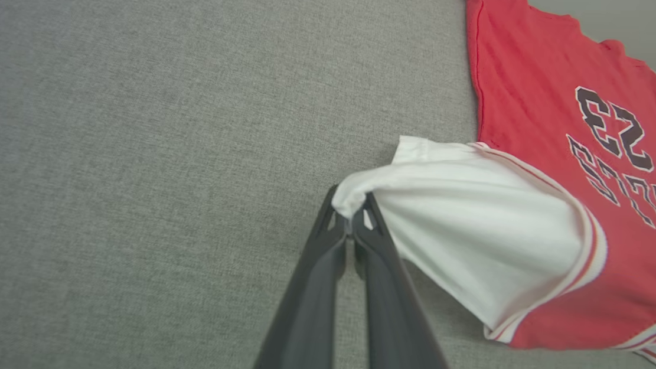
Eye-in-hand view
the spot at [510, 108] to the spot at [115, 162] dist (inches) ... 11
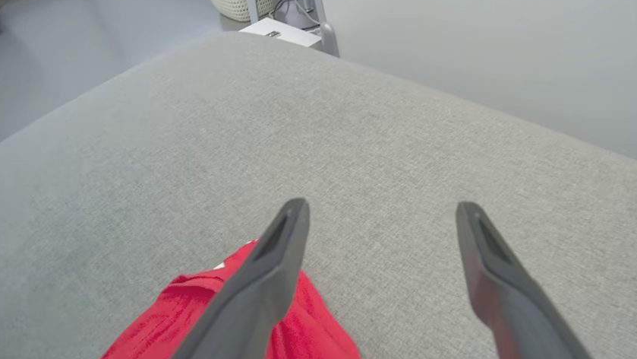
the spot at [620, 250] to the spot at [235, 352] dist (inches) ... 11
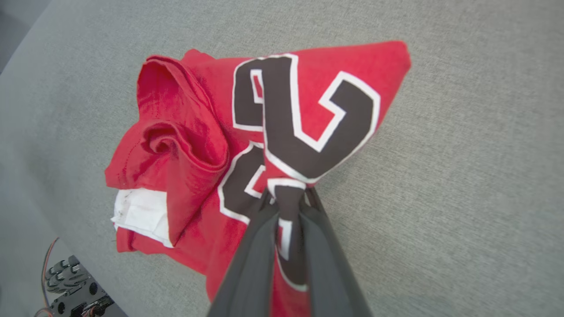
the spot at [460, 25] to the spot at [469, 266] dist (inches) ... 7
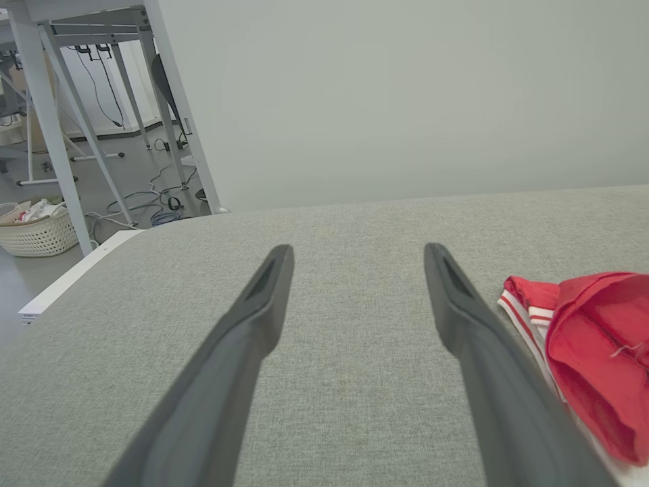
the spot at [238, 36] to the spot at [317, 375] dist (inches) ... 24
